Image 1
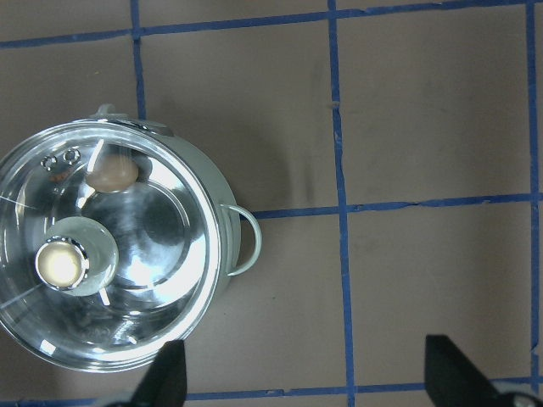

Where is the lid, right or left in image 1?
left
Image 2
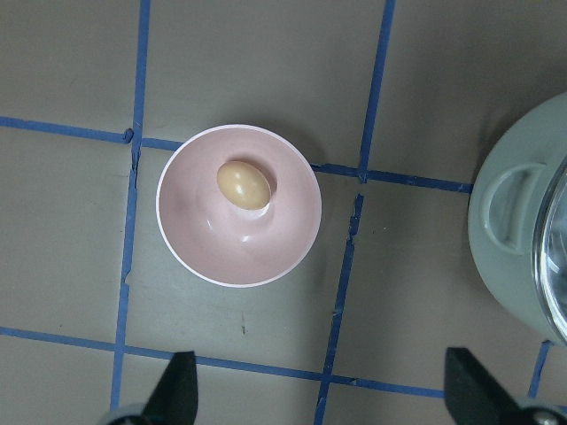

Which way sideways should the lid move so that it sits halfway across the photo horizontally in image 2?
left
